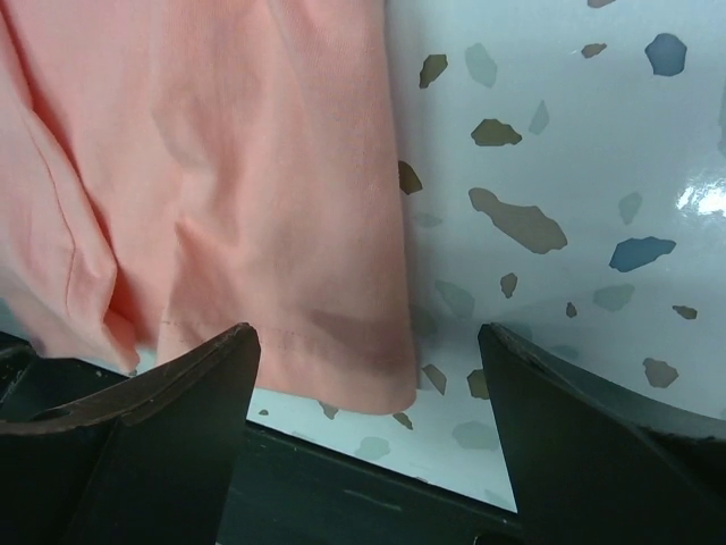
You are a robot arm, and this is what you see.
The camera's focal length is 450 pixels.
From this vantage point, how far off is the point at 176,127?
1: 21.1 centimeters
2: 14.4 centimeters
=> 2
How far apart, point to point, are the point at 298,528 and the point at 99,162?
1: 90.2 centimeters
2: 33.8 centimeters
3: 55.2 centimeters
4: 20.7 centimeters
=> 4
Report the point-to-point distance between the point at 78,94 and the point at 465,17.
1: 7.5 centimeters
2: 68.2 centimeters
3: 32.6 centimeters
4: 15.6 centimeters
=> 4
Please tell me the depth of the point at 13,239 as seen from the camera.
1: 22.0 centimeters
2: 33.6 centimeters
=> 1
what is distance between the point at 137,74 and the point at 176,127
1: 3.9 centimeters
2: 2.1 centimeters
=> 1
Estimate the camera's range to the point at 298,528.
1: 24.0 centimeters
2: 40.1 centimeters
=> 1
